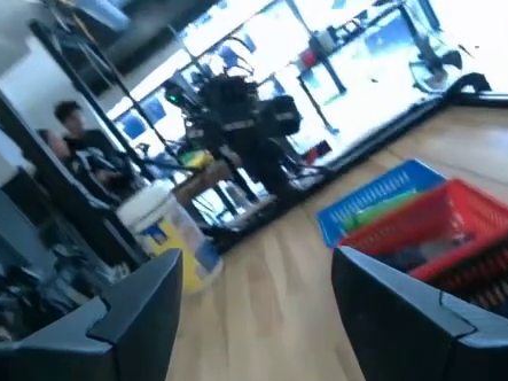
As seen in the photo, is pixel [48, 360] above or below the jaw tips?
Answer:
below
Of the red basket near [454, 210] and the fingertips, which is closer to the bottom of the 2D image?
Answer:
the fingertips
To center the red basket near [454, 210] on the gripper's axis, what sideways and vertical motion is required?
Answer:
right 233 mm and down 92 mm
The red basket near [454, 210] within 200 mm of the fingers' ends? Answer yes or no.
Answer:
no
